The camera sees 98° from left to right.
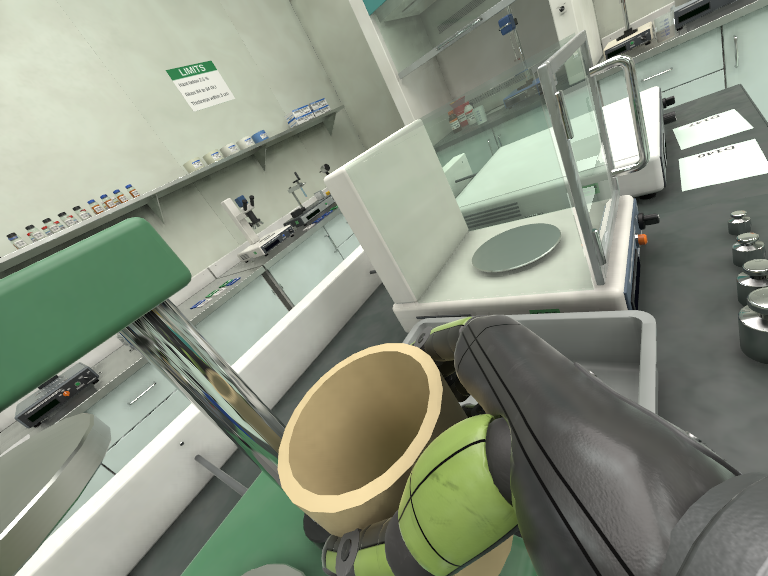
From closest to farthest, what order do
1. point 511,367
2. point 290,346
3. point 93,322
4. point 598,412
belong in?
1. point 598,412
2. point 511,367
3. point 93,322
4. point 290,346

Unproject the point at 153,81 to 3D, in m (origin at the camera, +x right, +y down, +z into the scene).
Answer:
(-1.614, -1.446, 2.346)

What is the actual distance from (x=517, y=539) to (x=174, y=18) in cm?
353.7

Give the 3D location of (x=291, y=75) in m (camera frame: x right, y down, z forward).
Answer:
(-0.884, -2.030, 3.199)

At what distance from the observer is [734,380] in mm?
291

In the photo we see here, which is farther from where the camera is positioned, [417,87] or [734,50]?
[417,87]

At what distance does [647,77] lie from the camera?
176.5 cm

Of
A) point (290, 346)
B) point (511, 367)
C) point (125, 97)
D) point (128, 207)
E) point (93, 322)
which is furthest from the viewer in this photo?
point (125, 97)

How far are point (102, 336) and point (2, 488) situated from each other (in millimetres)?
69

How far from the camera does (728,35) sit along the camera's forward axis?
60.84 inches

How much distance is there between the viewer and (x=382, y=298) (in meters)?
0.78

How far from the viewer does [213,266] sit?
243.0 centimetres

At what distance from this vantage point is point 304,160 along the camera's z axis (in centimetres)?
321.6

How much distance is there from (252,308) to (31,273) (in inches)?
74.80

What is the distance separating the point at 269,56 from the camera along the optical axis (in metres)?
3.04

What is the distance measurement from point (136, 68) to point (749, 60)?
348.7 centimetres

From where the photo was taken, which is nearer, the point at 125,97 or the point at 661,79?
the point at 661,79

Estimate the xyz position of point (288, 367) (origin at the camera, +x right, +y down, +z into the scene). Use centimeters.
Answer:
(-18.4, 15.3, 64.4)

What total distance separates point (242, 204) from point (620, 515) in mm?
2380

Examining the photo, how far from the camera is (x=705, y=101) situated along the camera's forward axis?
816mm

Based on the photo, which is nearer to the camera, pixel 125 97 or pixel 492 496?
pixel 492 496

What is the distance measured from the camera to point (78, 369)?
1523 mm

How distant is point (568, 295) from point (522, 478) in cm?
34.8
